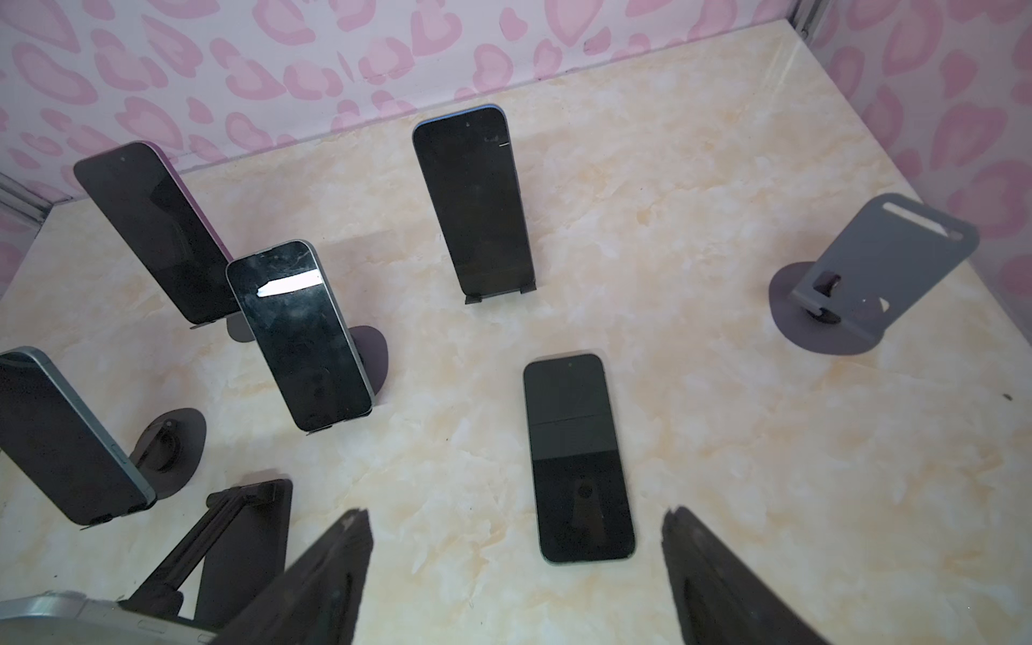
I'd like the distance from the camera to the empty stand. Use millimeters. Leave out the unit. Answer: 244
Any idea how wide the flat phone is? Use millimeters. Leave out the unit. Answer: 69
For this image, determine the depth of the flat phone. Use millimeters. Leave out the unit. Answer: 284
